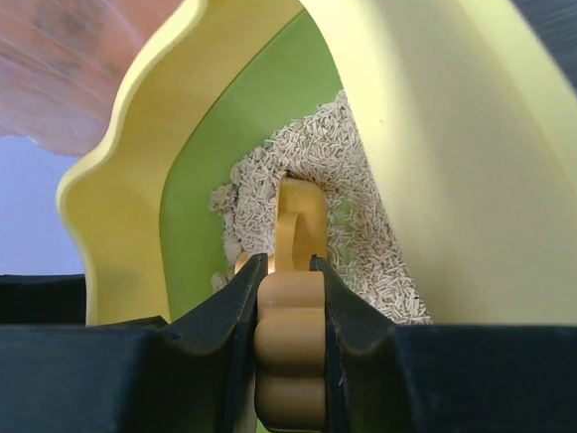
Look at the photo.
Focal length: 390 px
Operator: What's the depth to point (387,63) in inches? Format: JSON
Robot: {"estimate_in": 3.7}
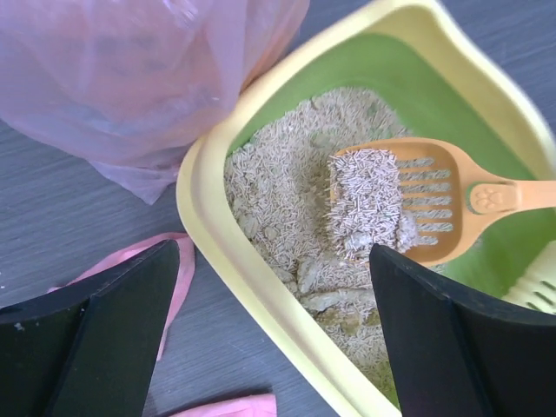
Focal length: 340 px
Operator: What's the depth to point (526,158) in inches? Format: JSON
Robot: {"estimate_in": 11.2}
